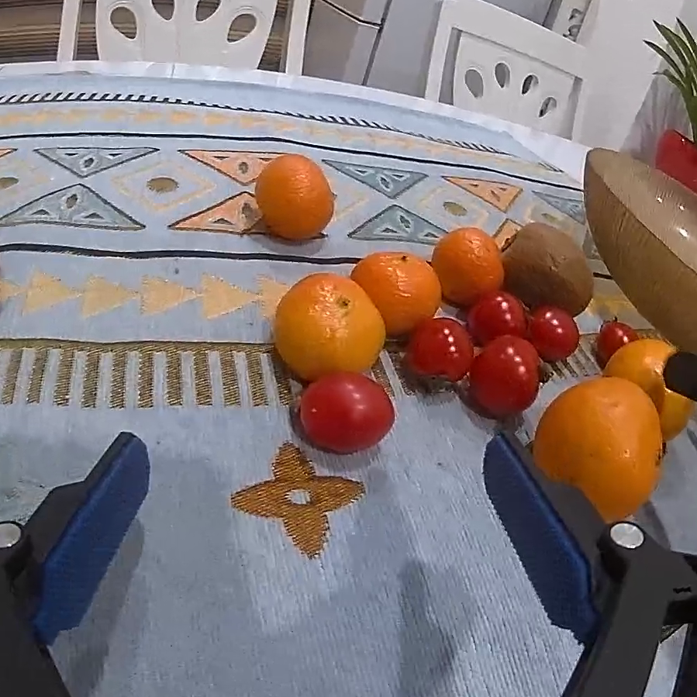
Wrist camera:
To grasp the tomato at (346, 414), the gripper must open about 3.2 centimeters.
The distance between the camera and the tomato at (346, 414) comes out to 15.4 centimeters.
From the viewpoint of this photo, the big orange at (325, 326) is 17.4 centimeters away.
The real-world distance between the tomato at (346, 414) and the big orange at (325, 326) is approximately 3.5 centimeters.
